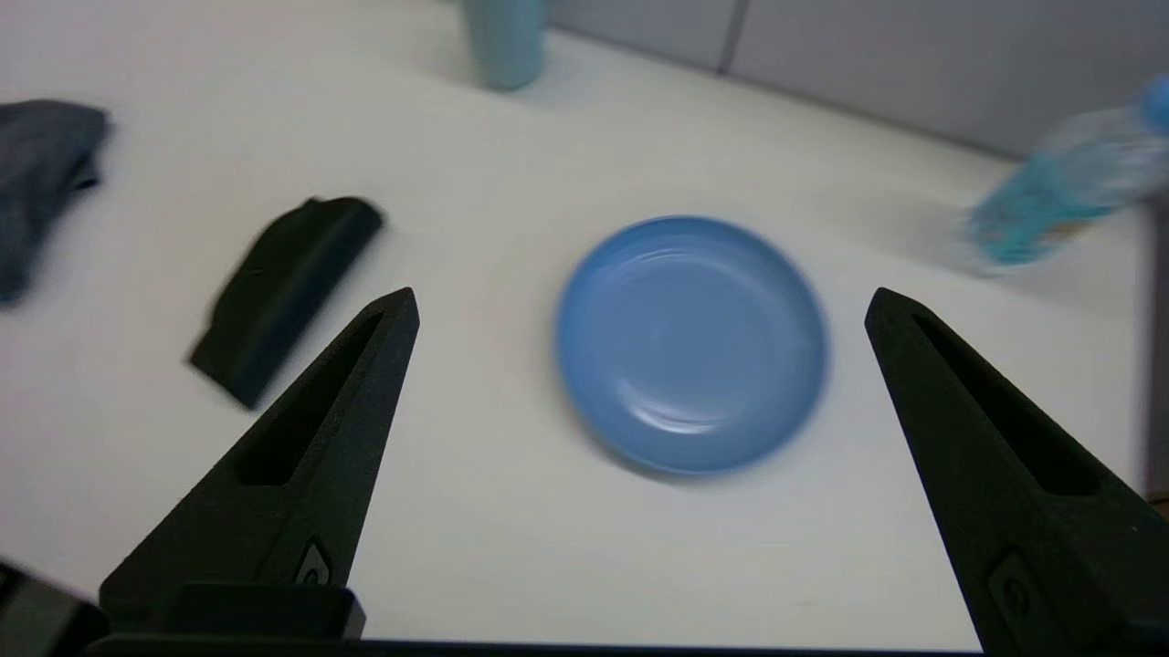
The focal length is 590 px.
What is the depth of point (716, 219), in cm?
48.4
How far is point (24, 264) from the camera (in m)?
0.470
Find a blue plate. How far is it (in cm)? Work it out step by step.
Pixel: (691, 340)
Endpoints: (612, 236), (768, 452)
Size in pixels = sqrt((768 - 612)^2 + (452 - 236)^2) = 266 px
True size: about 20.3 cm
Depth = focal length * true size / size in pixels = 590 * 20.3 / 266 = 45.0 cm
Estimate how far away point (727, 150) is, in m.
0.546
